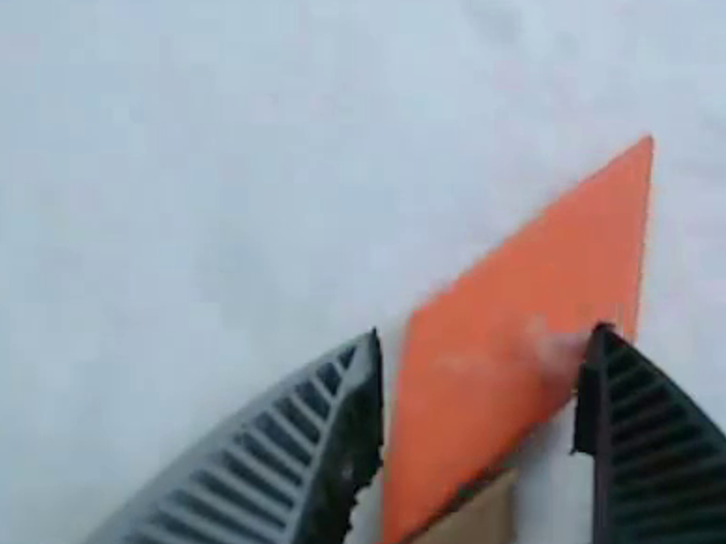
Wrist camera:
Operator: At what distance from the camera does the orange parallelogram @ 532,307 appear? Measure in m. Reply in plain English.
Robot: 0.132 meters.
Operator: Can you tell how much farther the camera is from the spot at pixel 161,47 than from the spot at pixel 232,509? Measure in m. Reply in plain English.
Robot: 0.063 meters.
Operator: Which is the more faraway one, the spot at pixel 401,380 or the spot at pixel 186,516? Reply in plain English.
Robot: The spot at pixel 401,380.
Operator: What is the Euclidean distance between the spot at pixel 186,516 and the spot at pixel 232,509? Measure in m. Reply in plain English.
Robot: roughly 0.005 meters
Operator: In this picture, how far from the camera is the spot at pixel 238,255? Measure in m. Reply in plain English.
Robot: Estimated at 0.148 meters.
